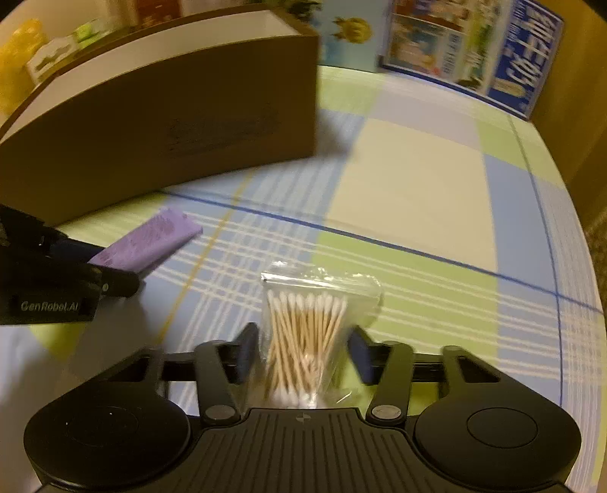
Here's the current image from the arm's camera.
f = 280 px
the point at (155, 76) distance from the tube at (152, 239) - 4.8 inches
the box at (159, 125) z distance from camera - 7.0 inches
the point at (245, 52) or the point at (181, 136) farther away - the point at (181, 136)
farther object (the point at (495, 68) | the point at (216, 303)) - the point at (495, 68)
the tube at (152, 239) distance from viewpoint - 7.6 inches
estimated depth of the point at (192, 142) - 8.0 inches
